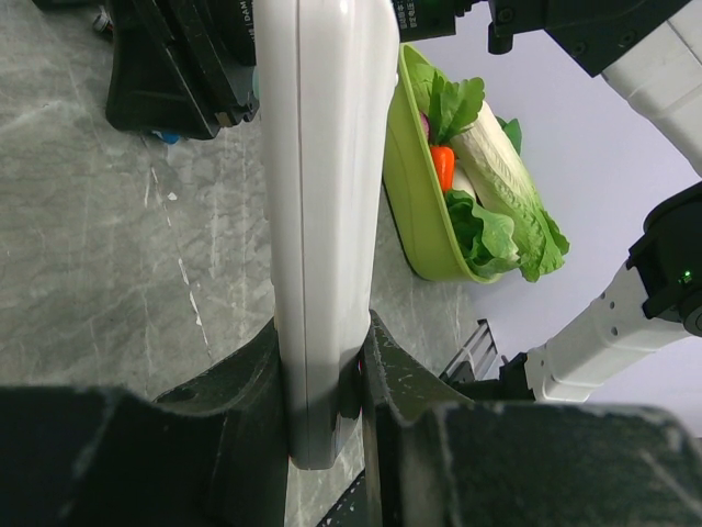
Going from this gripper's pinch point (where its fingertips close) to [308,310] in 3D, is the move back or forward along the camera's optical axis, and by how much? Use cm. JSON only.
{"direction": "back", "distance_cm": 6.4}

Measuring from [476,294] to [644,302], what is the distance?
0.506 m

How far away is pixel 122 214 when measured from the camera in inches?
9.88

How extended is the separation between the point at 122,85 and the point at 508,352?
0.780 metres

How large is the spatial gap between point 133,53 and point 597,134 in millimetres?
717

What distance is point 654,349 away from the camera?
36.0 cm

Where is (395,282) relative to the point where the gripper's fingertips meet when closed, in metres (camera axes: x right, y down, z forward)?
(0.063, 0.003, 0.390)

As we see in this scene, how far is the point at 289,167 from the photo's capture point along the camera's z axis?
0.066 metres

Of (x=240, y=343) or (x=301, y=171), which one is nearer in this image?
(x=301, y=171)

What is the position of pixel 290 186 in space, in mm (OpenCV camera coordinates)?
(-9, -13, 68)

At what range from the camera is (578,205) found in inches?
28.68

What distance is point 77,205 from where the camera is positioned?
9.06 inches

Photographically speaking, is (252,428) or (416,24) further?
(416,24)

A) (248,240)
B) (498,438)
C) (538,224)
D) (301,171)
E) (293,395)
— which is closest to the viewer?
(498,438)

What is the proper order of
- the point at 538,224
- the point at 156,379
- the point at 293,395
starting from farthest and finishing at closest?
the point at 538,224
the point at 156,379
the point at 293,395

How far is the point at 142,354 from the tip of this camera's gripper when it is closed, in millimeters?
145

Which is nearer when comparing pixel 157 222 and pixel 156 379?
pixel 156 379

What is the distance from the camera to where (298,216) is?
0.071 m

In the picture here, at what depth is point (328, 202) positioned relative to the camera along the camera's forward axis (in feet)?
0.230

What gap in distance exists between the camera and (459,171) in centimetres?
66.3

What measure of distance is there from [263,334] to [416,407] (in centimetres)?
5.6

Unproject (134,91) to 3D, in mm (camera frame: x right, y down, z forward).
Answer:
(-118, -96, 233)

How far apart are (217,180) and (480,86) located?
37.9 centimetres

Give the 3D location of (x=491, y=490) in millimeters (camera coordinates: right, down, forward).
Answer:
(10, 16, 31)

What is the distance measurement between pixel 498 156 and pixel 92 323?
1.856 ft

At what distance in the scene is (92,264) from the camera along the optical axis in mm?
229

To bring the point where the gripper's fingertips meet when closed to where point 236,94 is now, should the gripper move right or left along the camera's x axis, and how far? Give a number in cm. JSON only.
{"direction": "left", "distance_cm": 4.9}
